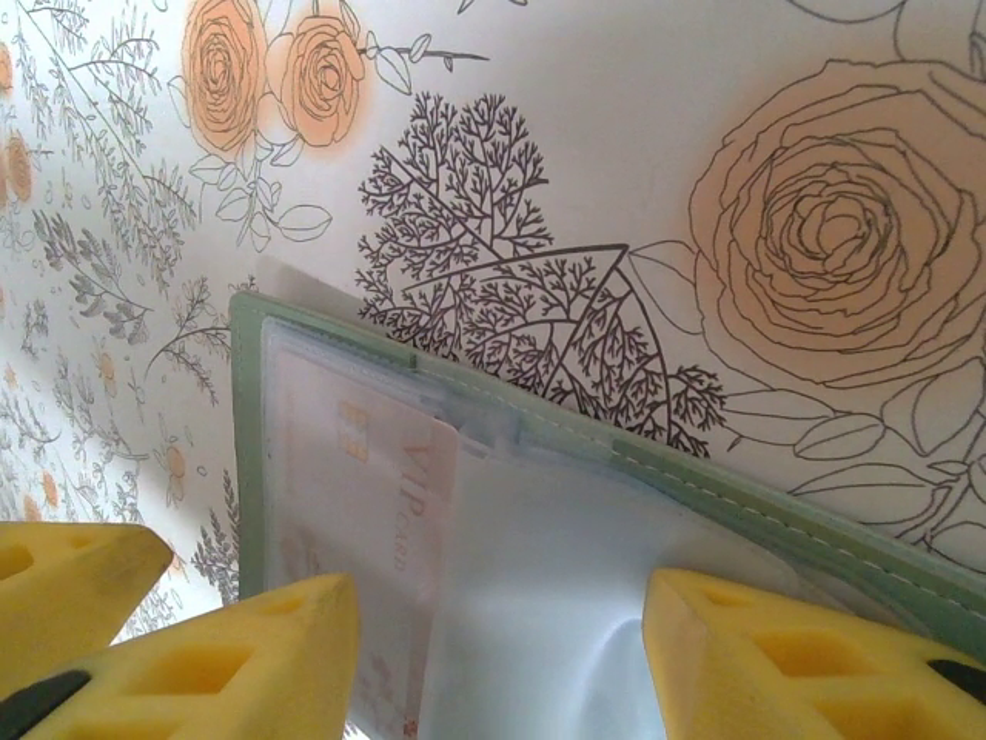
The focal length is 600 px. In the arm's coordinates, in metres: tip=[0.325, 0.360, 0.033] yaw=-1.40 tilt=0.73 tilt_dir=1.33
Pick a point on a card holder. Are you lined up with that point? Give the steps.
Card holder: at (740, 494)
Spot straight below the gripper: (551, 567)
Error right in the picture ≈ 0.029 m
Error up in the picture ≈ 0.018 m
Picture right, in the arm's axes = (cos(yaw), sin(yaw)) = (cos(-1.40), sin(-1.40)) = (0.170, -0.985)
Picture up, in the arm's axes = (-sin(yaw), cos(yaw)) = (0.985, 0.170)
Move = error right × picture right + error up × picture up = 0.029 × (0.170, -0.985) + 0.018 × (0.985, 0.170) = (0.023, -0.026) m
Target = tip + move = (0.325, 0.360) + (0.023, -0.026) = (0.348, 0.334) m
Length of the move = √(0.023² + (-0.026)²) = 0.035 m
Lined up (within 0.02 m)? 0.035 ≥ 0.02, so no
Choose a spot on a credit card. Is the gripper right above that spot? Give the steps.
Credit card: at (361, 494)
Spot straight below the gripper: (551, 567)
Error right in the picture ≈ -0.048 m
Error up in the picture ≈ 0.003 m
Picture right, in the arm's axes = (cos(yaw), sin(yaw)) = (cos(-1.40), sin(-1.40)) = (0.170, -0.985)
Picture up, in the arm's axes = (-sin(yaw), cos(yaw)) = (0.985, 0.170)
Move = error right × picture right + error up × picture up = -0.048 × (0.170, -0.985) + 0.003 × (0.985, 0.170) = (-0.005, 0.048) m
Target = tip + move = (0.325, 0.360) + (-0.005, 0.048) = (0.320, 0.408) m
Length of the move = √((-0.005)² + 0.048²) = 0.048 m
Lined up (within 0.02 m)? 0.048 ≥ 0.02, so no
